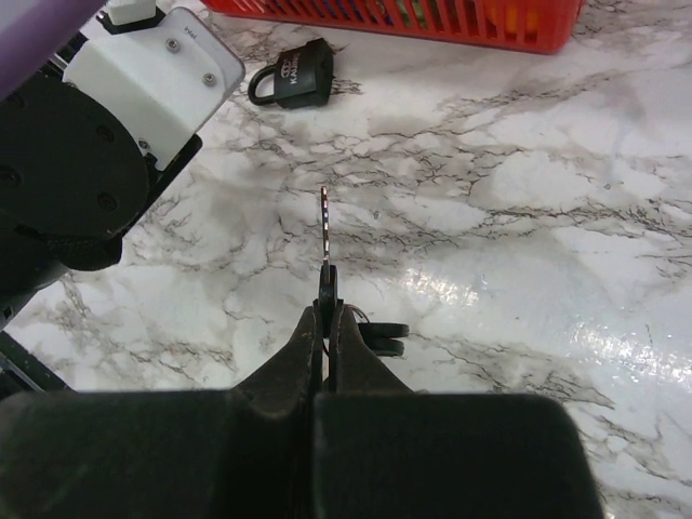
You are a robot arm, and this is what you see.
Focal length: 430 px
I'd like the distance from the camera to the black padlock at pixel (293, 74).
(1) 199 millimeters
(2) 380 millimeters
(2) 380 millimeters
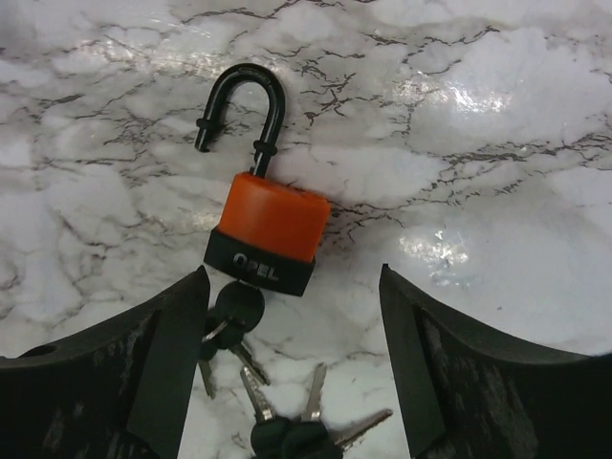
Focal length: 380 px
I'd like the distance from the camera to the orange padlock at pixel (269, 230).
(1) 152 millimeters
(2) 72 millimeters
(1) 152 millimeters
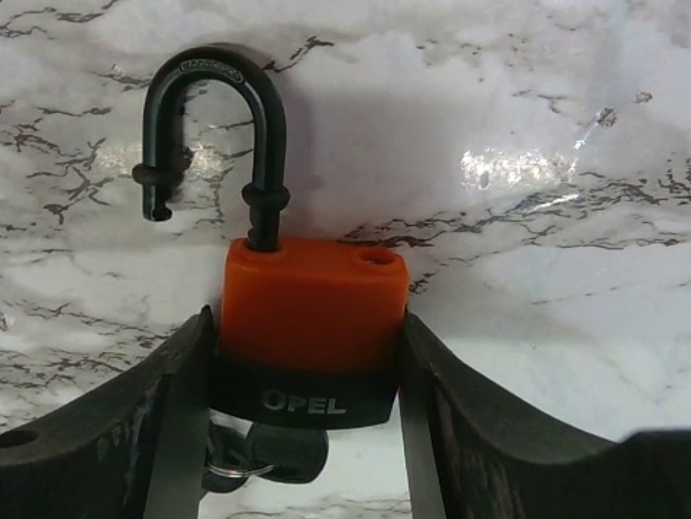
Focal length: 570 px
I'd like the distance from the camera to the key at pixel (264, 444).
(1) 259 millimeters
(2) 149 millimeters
(2) 149 millimeters
